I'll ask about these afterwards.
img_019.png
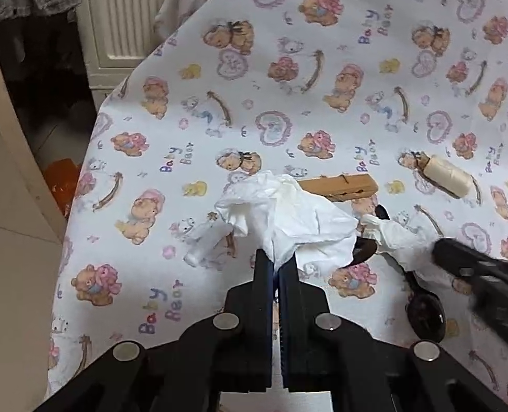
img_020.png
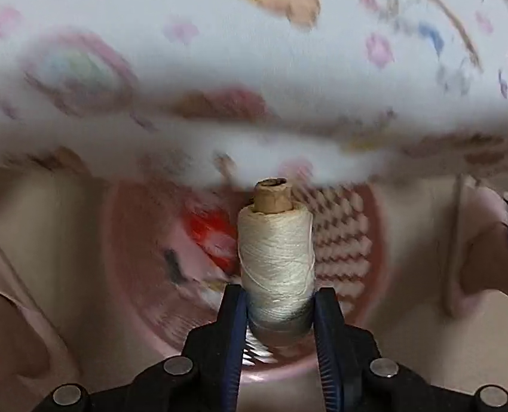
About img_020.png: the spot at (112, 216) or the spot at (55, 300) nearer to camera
The spot at (112, 216)
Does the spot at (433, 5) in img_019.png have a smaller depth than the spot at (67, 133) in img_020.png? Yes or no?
No
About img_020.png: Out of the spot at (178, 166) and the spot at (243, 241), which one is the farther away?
The spot at (178, 166)
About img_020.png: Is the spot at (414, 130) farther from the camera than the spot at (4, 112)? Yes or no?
Yes
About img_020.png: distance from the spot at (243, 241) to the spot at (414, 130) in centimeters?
7.1cm
